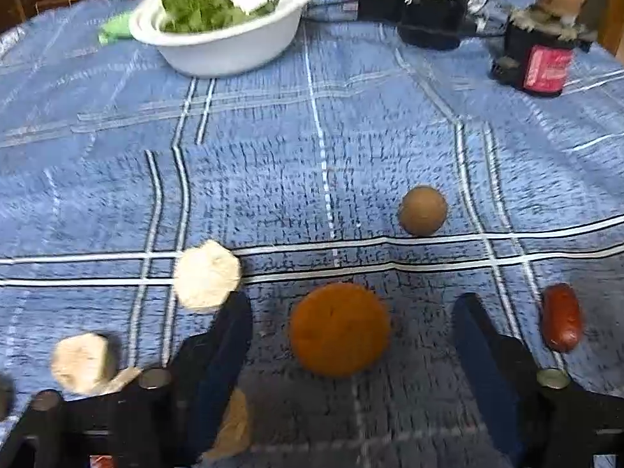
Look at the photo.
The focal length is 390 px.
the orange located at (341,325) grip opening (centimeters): 3.3
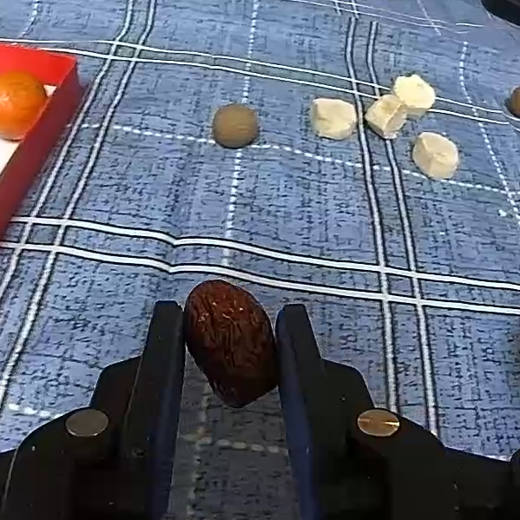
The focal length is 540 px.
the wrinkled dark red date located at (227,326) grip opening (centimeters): 1.8
